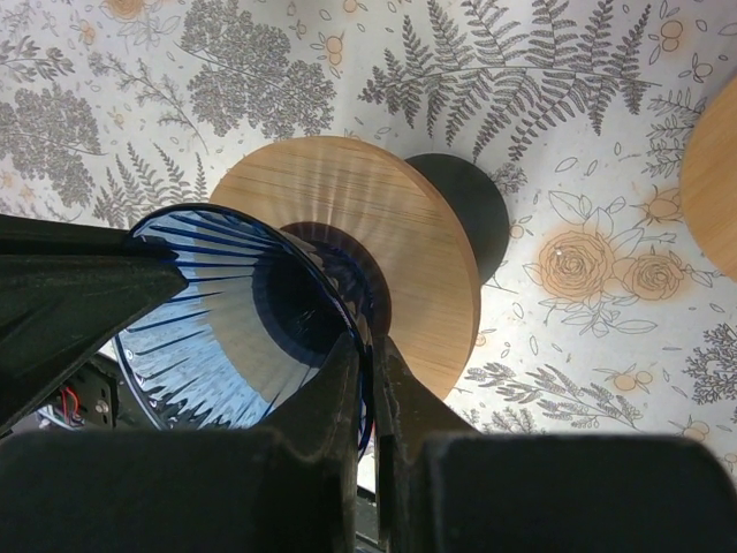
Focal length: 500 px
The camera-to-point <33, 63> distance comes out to 422 millimeters.
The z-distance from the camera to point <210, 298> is 180 millimeters.
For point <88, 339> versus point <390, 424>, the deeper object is point <88, 339>.
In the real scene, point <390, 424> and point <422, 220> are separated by 96 millimeters, point to point.
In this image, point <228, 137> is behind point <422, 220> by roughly 197 millimeters.
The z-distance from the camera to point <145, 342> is 171 millimeters.
